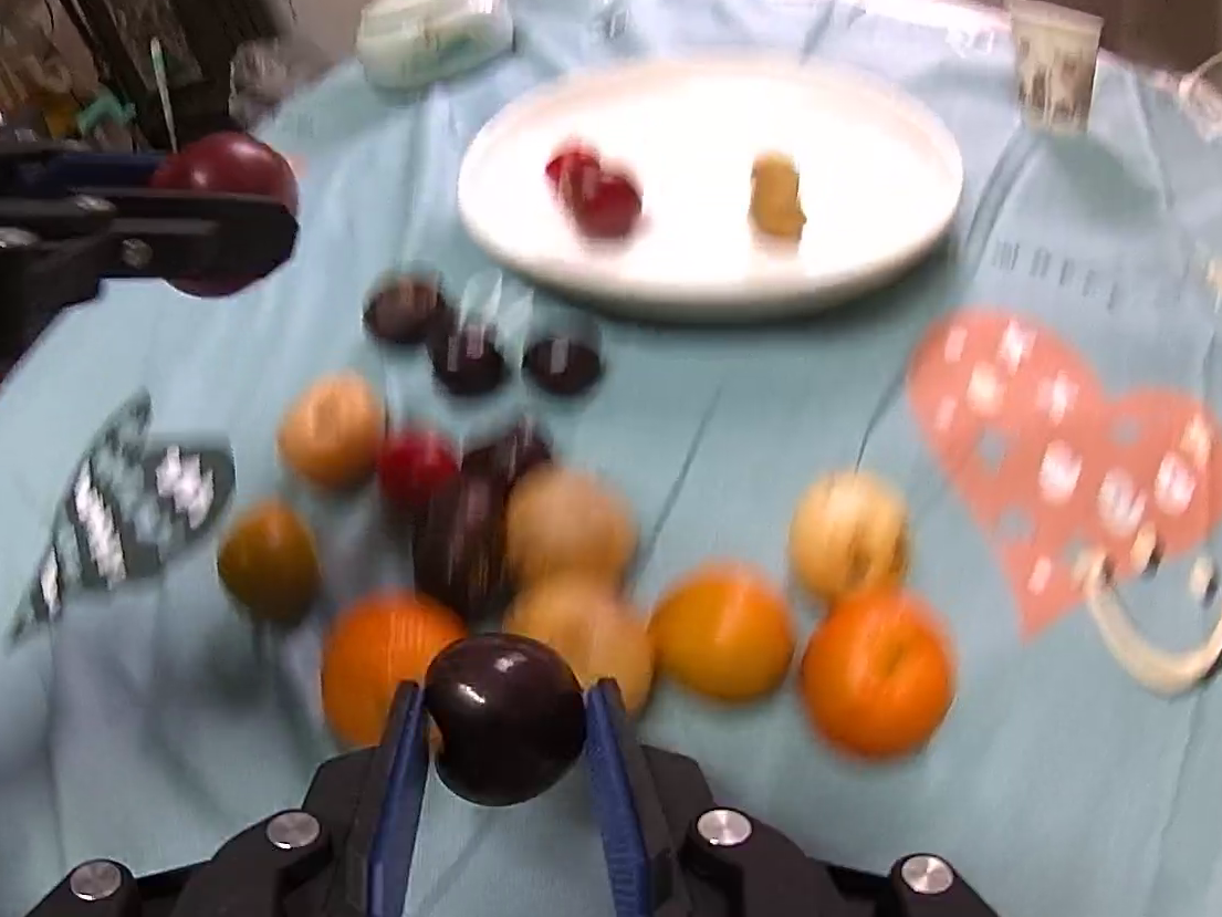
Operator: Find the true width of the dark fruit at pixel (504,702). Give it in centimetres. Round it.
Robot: 3 centimetres
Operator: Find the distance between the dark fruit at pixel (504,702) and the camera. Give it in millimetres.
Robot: 114 millimetres
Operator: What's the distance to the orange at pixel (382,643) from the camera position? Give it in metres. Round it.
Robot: 0.18 metres
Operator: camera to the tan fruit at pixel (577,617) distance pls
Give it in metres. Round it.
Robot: 0.18 metres
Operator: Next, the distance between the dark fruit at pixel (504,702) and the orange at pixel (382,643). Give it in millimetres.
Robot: 78 millimetres
